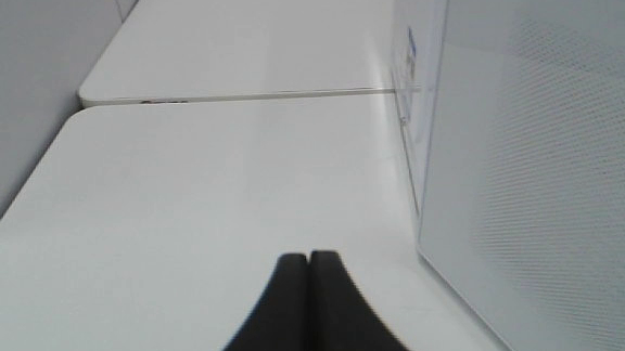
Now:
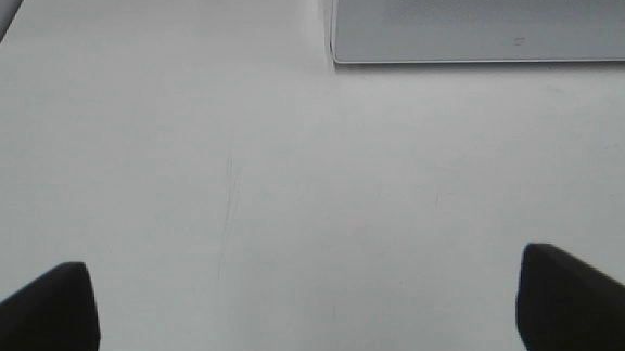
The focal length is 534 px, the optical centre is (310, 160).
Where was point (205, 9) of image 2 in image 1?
[252, 181]
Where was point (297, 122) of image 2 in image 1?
out of view
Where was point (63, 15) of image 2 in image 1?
[74, 196]
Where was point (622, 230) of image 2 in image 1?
out of view
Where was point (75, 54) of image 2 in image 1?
[79, 254]
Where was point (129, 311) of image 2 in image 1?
out of view
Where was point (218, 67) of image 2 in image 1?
[268, 269]
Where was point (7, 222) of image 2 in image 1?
out of view
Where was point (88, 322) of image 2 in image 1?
on the gripper
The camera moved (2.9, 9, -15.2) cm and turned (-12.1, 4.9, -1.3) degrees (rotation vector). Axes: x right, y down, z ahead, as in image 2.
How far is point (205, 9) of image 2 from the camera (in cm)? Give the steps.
In image 1: (252, 181)
Lens distortion: small
Without the rotation = (252, 181) rotated by (12.1, -4.9, 1.3) degrees = (205, 65)
Shift in y = 65 − 9 = 56 px
Pixels from centre = 65 − 160 = -95 px
Depth = (focal length × move down − pixels from centre × move ahead) / shift = (534 × 9 − (-95) × (-15.2)) / 56 = (4806 − 1444) / 56 = 3362 / 56 = 60.0 cm
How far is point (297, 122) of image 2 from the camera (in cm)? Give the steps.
In image 1: out of view, so can't triangulate
Depth ≈ 49.5 cm
